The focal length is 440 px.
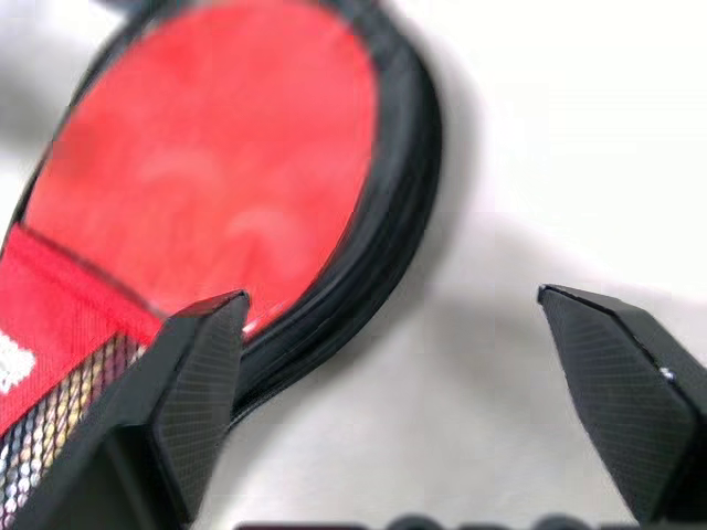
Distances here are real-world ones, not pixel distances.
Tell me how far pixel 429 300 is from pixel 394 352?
0.071ft

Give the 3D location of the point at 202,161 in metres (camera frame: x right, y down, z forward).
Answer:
(-0.057, -0.041, 0.172)

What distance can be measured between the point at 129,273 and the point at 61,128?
0.095 metres

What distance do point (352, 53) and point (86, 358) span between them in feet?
0.486

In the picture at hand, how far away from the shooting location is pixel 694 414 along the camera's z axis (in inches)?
2.33

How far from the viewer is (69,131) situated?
0.647ft

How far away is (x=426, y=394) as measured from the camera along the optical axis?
0.473 feet

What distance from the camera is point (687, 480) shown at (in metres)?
0.060

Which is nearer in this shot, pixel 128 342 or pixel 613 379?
pixel 613 379

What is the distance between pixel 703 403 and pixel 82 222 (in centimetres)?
20.2

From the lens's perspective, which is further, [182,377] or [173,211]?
[173,211]

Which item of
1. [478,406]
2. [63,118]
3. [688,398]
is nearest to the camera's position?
[688,398]

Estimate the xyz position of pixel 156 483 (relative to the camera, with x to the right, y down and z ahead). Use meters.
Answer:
(-0.027, 0.032, 0.062)

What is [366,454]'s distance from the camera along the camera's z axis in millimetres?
145

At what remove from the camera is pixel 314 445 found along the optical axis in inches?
5.91

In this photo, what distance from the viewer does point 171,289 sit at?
156 mm

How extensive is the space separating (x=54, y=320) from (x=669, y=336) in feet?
0.626

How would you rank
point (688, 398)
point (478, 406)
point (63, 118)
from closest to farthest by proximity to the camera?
point (688, 398), point (478, 406), point (63, 118)

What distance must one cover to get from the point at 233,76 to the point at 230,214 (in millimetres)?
61

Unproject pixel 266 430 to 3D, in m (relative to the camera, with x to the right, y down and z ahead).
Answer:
(-0.029, 0.059, 0.156)

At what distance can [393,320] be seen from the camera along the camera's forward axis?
154 millimetres

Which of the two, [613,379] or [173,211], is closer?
[613,379]

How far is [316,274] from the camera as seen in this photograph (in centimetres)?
14.1
